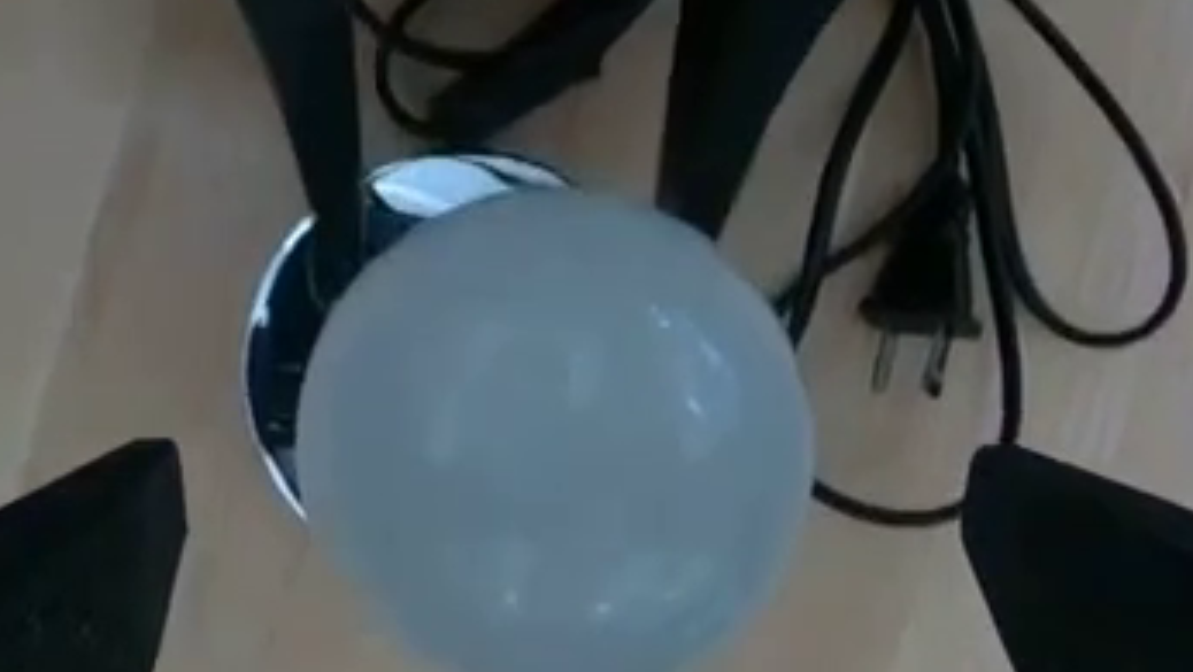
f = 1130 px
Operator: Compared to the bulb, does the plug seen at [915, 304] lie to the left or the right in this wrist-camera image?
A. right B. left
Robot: A.
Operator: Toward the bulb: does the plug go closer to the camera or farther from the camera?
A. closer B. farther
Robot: A.
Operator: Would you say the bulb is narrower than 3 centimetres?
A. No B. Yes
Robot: A.
